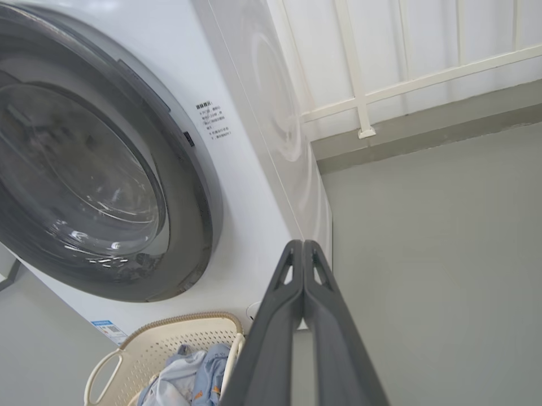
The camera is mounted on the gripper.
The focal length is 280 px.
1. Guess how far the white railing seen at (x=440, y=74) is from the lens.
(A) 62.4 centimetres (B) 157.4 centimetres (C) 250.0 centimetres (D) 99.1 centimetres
D
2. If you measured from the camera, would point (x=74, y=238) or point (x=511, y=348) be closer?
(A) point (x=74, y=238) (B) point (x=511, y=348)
B
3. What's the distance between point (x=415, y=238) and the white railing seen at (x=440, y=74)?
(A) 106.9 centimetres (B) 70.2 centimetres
B
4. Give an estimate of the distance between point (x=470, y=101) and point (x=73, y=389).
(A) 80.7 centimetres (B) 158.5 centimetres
B
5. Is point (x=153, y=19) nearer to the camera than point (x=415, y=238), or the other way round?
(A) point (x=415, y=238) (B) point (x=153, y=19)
B
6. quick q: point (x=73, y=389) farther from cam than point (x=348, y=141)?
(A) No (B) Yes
A
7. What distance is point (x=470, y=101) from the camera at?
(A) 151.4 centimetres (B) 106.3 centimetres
B
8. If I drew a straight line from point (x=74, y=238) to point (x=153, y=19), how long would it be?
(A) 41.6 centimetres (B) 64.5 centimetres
A
